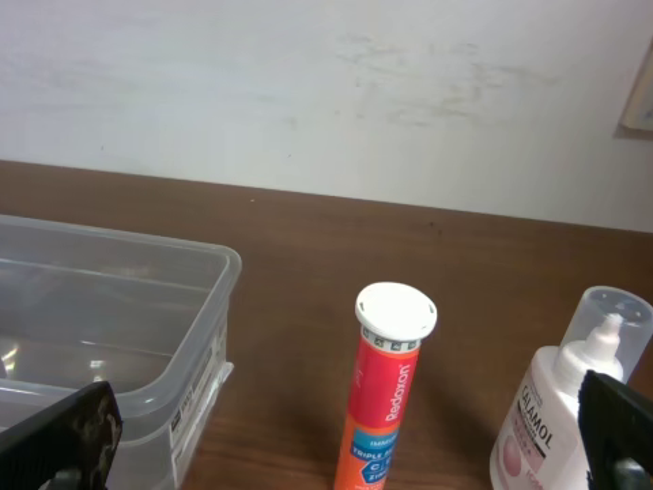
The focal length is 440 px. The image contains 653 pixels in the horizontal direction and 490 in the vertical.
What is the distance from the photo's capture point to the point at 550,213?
0.62m

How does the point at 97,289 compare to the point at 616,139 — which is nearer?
the point at 97,289

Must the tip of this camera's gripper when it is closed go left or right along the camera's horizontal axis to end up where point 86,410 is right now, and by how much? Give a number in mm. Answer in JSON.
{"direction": "left", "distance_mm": 44}

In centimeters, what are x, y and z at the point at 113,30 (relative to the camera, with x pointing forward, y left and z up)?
(54.8, 26.5, 26.7)

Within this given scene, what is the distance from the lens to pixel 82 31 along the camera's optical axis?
550mm

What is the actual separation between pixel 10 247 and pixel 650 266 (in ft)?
2.17

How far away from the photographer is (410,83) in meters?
0.55

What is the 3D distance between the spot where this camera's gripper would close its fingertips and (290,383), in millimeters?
240

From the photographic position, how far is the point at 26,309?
1.068 feet

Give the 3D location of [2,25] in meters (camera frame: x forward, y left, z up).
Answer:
(0.554, 0.409, 0.277)

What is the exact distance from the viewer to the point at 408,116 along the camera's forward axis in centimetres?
56.8

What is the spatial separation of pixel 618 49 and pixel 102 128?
2.173 ft

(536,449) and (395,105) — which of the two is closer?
(536,449)

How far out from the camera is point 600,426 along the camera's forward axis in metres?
0.08

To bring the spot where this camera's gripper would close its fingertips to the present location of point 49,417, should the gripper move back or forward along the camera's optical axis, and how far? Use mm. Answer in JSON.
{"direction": "back", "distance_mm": 23}

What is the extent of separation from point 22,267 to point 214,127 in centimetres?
34.4

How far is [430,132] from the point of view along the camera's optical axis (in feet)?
1.89

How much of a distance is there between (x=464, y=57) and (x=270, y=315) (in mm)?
385

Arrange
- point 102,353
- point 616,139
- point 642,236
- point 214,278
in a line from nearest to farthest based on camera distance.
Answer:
point 214,278
point 102,353
point 616,139
point 642,236

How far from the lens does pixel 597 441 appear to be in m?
0.08

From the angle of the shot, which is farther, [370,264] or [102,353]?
[370,264]

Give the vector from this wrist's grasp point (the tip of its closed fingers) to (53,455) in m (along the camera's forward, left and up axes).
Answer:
(-0.027, 0.043, 0.002)

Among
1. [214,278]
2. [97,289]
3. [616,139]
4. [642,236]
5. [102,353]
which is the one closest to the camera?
[214,278]

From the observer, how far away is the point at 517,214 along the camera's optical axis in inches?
24.45

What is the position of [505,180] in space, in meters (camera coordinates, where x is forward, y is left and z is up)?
(0.597, -0.244, 0.088)

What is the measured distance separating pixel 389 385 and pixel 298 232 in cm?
35.3

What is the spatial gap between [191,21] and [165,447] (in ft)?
1.65
